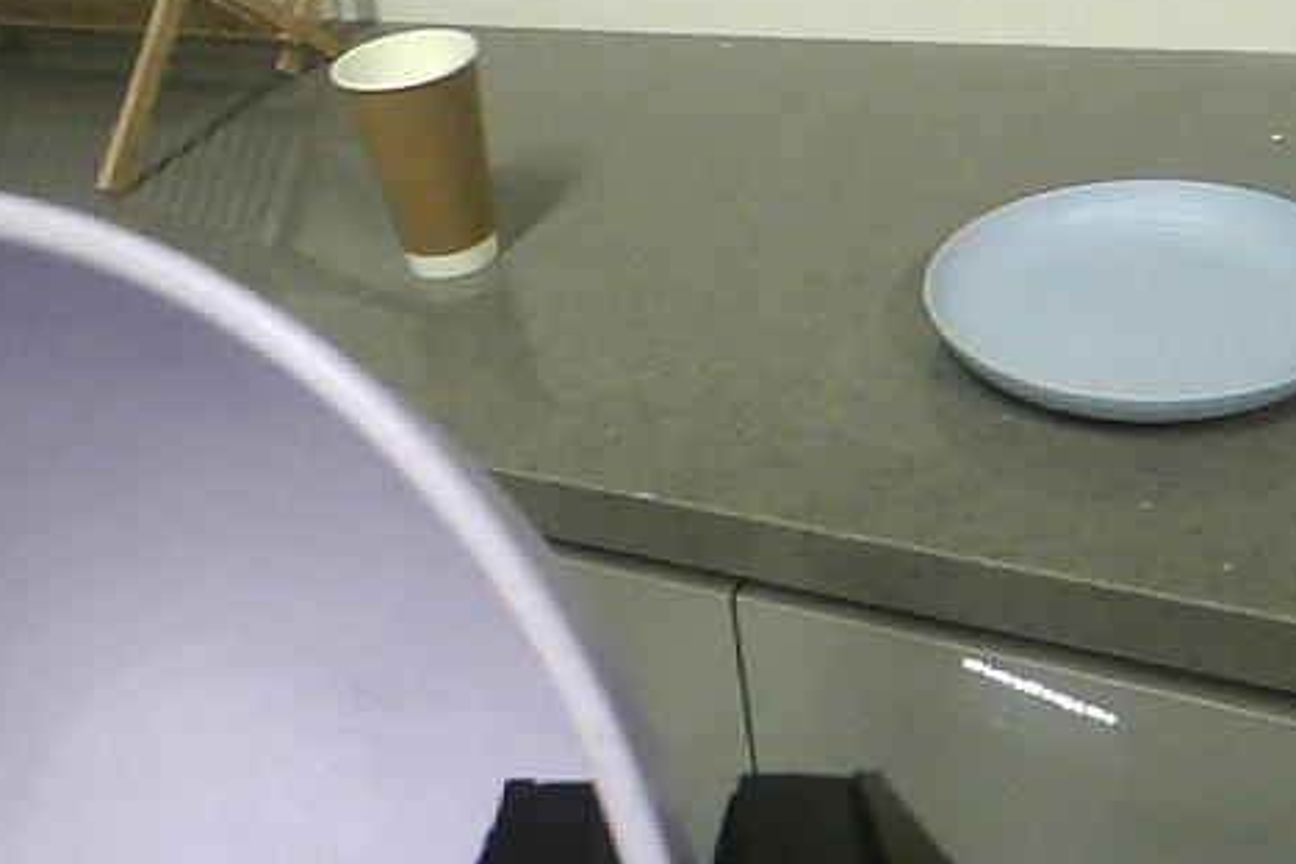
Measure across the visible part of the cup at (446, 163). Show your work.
True size ≈ 14.5 cm
Endpoints: (393, 34), (487, 262)
Size in the image = √((487 − 393)² + (262 − 34)²) = 247 px
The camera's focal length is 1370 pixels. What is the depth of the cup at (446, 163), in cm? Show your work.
Depth = focal length × true size / size in the image = 1370 × 14.5 / 247 = 80.4 cm
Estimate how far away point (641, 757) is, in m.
0.10
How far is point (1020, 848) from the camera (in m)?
0.72
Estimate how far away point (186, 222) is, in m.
0.98
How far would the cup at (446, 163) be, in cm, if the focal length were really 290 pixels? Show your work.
Depth = focal length × true size / size in the image = 290 × 14.5 / 247 = 17.0 cm
